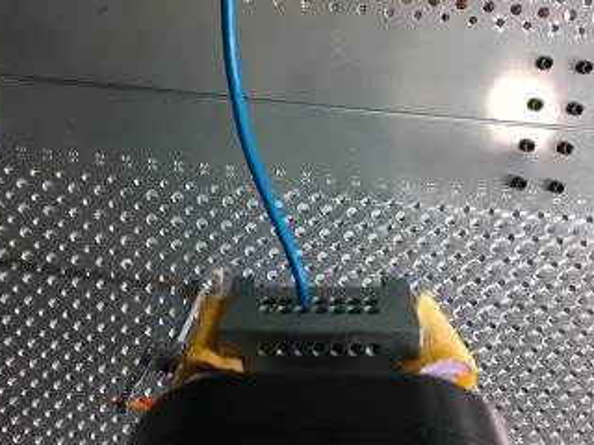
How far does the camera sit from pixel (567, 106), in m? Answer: 0.422m
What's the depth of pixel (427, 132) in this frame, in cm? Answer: 42.9cm
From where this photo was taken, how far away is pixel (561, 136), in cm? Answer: 42.8cm
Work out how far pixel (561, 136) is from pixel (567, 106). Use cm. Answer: 2.2cm
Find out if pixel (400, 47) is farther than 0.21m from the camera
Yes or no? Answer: Yes
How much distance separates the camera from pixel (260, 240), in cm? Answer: 45.7cm
